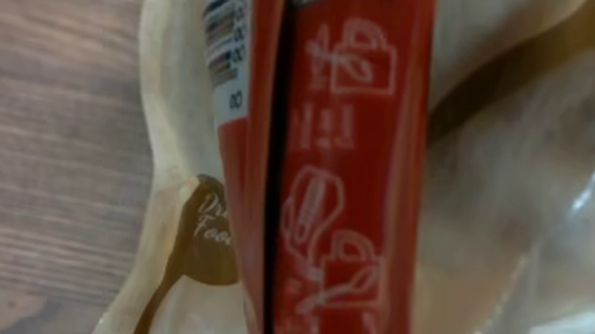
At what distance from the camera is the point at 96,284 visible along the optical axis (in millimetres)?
235

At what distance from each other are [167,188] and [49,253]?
0.052 metres

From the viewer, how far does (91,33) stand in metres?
0.228

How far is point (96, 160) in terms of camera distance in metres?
0.231

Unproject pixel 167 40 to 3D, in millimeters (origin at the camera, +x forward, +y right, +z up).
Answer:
(225, -48, 48)

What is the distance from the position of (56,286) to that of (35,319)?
0.016m

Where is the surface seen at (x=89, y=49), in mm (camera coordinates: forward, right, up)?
(228, -77, 44)

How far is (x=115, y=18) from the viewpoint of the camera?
227 millimetres

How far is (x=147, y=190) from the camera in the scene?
0.232 metres

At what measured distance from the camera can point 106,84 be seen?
0.752ft

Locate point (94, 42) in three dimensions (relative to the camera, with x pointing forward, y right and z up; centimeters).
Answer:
(22.8, -7.5, 4.7)

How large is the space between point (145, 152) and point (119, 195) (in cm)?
2.0

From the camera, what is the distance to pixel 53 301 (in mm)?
235

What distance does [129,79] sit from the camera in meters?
0.229

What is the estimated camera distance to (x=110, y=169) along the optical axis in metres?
0.232

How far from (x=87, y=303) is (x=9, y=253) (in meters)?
0.035

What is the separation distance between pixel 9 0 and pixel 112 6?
3.6cm
